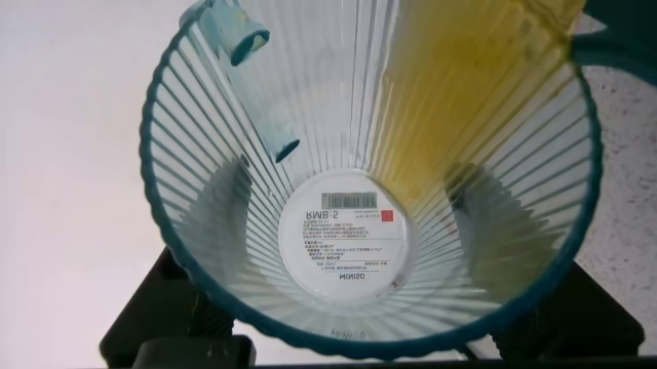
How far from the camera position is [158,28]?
0.707 ft

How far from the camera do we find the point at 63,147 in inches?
8.92

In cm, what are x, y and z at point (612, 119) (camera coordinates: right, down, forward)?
(17.8, -3.9, 20.1)

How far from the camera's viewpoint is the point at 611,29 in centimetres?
11.1

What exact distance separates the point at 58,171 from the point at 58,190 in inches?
0.52

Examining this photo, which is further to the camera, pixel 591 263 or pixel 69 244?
pixel 591 263

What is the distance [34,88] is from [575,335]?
30.2 cm

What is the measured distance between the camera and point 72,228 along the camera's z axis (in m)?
0.238

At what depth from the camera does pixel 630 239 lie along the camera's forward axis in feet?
0.810

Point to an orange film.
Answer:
[453, 113]

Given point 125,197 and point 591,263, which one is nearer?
point 125,197

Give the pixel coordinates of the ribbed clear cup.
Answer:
[348, 240]

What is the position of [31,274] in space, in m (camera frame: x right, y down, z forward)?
(-0.215, 0.067, 0.243)

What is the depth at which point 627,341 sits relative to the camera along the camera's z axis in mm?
63

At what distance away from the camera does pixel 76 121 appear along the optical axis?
0.226 m

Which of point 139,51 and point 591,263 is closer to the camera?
point 139,51

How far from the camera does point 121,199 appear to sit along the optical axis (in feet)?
0.786

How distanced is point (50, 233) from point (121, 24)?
15.6 centimetres

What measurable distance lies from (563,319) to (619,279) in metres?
0.303
